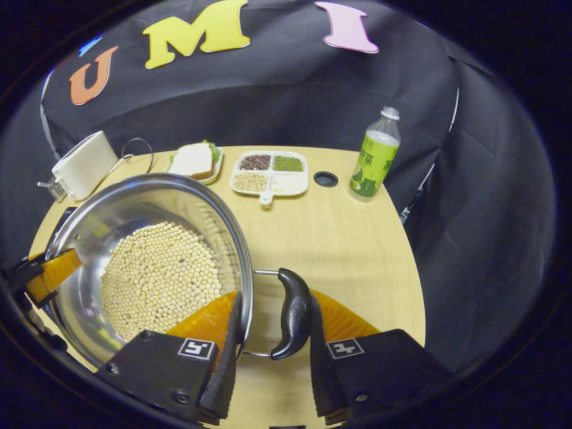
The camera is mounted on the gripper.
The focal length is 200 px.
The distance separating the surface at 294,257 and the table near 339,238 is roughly 8.8 cm.
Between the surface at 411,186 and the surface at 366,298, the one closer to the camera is the surface at 366,298.
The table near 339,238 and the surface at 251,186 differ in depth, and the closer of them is the table near 339,238.
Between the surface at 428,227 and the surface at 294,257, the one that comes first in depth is the surface at 294,257.
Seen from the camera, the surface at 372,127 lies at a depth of 27.1 cm.
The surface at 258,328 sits 21.1 cm from the camera.
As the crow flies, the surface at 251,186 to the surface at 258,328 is 29.0 cm.
